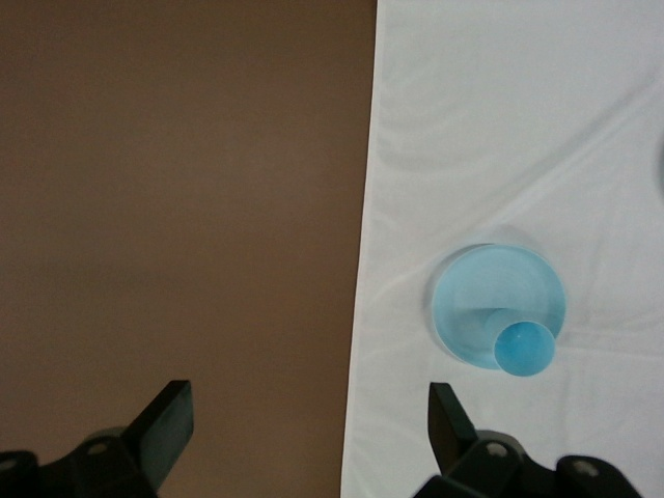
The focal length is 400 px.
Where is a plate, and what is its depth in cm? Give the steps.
Location: (482, 295)
Edge pixels: (438, 333), (554, 270)
Apparent size = √((554 - 438)² + (333 - 270)²) = 132 px
Actual size ≈ 18.6 cm
Distance = focal length · actual size / apparent size = 400 · 18.6 / 132 = 56.4 cm
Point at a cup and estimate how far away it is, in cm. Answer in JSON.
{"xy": [524, 347], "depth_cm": 53.0}
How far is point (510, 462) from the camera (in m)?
0.099
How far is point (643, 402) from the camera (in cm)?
58.1
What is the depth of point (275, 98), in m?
0.590
